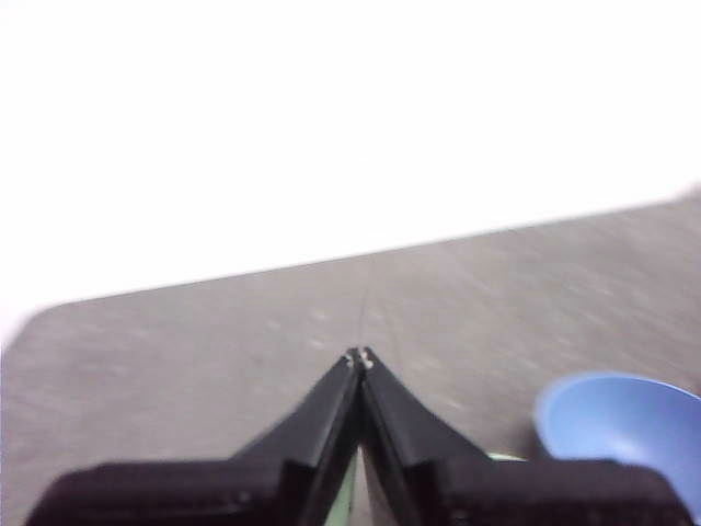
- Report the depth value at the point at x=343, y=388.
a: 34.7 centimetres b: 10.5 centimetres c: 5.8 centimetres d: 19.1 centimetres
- b
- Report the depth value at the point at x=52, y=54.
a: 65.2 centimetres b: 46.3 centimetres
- a
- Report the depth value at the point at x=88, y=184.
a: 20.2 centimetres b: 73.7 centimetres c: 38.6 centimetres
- b
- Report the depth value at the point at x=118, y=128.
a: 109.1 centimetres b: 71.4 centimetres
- b
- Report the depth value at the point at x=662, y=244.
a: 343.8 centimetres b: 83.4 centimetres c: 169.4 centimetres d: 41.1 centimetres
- b
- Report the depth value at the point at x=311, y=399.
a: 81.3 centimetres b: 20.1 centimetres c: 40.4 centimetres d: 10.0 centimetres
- d
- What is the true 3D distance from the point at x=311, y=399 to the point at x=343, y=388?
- 0.8 centimetres
